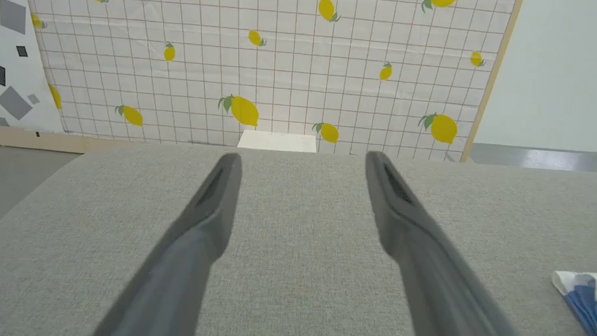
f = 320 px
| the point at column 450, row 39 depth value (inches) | 31 |
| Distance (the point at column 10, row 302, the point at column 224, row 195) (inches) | 10 |
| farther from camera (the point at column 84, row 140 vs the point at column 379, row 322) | point at column 84, row 140 |
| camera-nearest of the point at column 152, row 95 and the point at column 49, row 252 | point at column 49, row 252 |
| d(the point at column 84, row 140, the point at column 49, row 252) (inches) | 34 |
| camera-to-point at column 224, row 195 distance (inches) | 3 |
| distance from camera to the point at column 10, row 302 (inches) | 9 |
